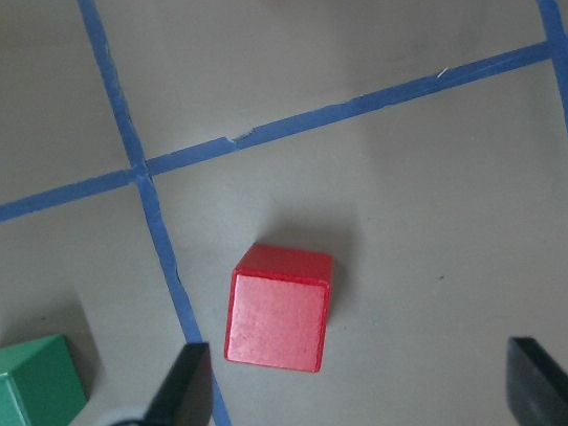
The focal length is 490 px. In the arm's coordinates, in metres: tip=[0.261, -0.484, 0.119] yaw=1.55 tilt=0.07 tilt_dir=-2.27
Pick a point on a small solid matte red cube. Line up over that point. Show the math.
Small solid matte red cube: at (281, 285)
Going straight down, the gripper lands at: (353, 259)
Error right in the image ≈ -0.036 m
Error up in the image ≈ -0.001 m
Image right, in the arm's axes = (cos(yaw), sin(yaw)) = (cos(1.55), sin(1.55)) = (0.021, 1.000)
Image up, in the arm's axes = (-sin(yaw), cos(yaw)) = (-1.000, 0.021)
Move = error right × image right + error up × image up = -0.036 × (0.021, 1.000) + (-0.001) × (-1.000, 0.021) = (0.000, -0.036) m
Target = tip + move = (0.261, -0.484) + (0.000, -0.036) = (0.261, -0.520) m
Distance to move = √(0.000² + (-0.036)²) = 0.036 m
Lined up before the move (within 0.02 m)? 0.036 ≥ 0.02, so no
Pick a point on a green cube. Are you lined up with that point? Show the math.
Green cube: at (31, 388)
Going straight down, the gripper lands at: (353, 259)
Error right in the image ≈ -0.177 m
Error up in the image ≈ -0.062 m
Image right, in the arm's axes = (cos(yaw), sin(yaw)) = (cos(1.55), sin(1.55)) = (0.021, 1.000)
Image up, in the arm's axes = (-sin(yaw), cos(yaw)) = (-1.000, 0.021)
Move = error right × image right + error up × image up = -0.177 × (0.021, 1.000) + (-0.062) × (-1.000, 0.021) = (0.058, -0.178) m
Target = tip + move = (0.261, -0.484) + (0.058, -0.178) = (0.319, -0.662) m
Distance to move = √(0.058² + (-0.178)²) = 0.187 m
Lined up (within 0.02 m)? 0.187 ≥ 0.02, so no
